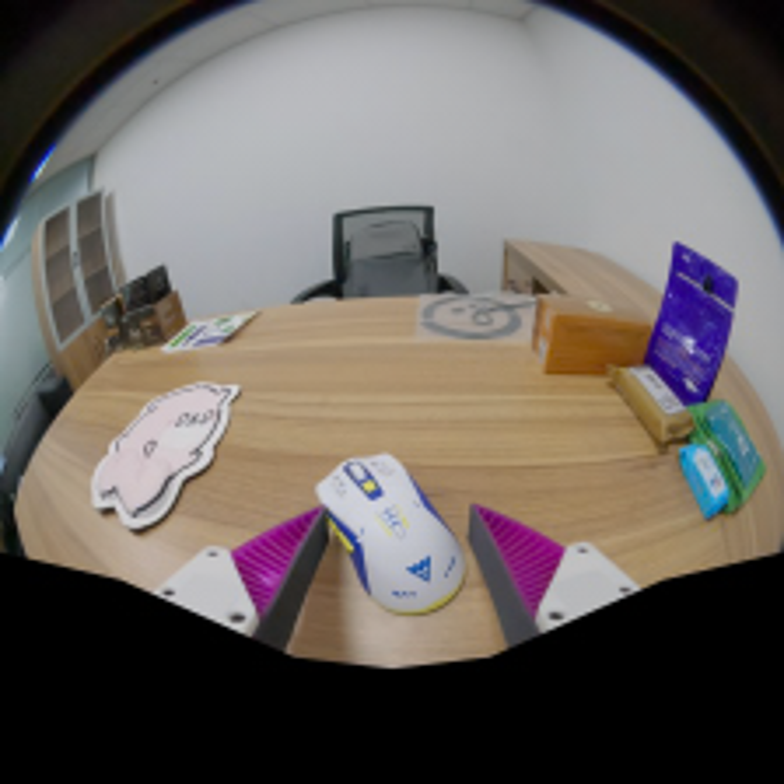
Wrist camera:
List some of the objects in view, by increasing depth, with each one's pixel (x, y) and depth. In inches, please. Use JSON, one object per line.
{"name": "white computer mouse", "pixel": [400, 547], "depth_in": 6.0}
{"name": "pink cartoon mouse pad", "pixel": [176, 435], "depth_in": 11.0}
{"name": "brown cardboard box", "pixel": [572, 334], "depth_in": 11.3}
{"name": "gray transparent mat", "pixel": [509, 316], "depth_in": 17.7}
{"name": "colorful paper card", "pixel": [211, 330], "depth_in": 20.9}
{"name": "brown cardboard box", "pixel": [169, 313], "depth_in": 21.1}
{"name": "black office chair", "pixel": [379, 250], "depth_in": 40.9}

